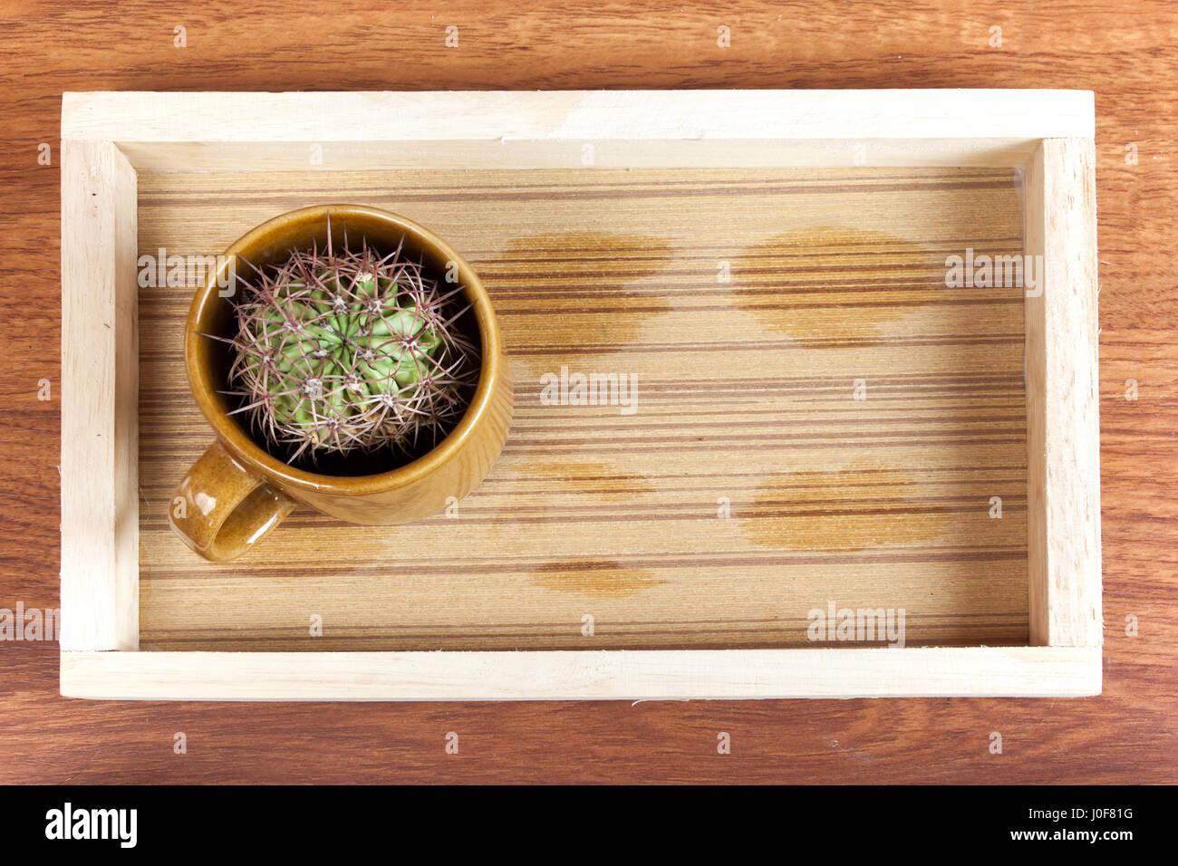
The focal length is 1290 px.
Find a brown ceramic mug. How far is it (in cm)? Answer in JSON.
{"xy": [275, 485], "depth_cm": 33.5}
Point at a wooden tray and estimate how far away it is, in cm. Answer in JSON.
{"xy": [711, 445], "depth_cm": 39.5}
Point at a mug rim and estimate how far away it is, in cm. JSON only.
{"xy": [344, 482], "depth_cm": 32.3}
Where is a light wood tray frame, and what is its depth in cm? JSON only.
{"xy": [555, 146], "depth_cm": 38.2}
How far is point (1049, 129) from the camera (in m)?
0.378
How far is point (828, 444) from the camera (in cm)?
39.6
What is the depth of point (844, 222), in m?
0.397
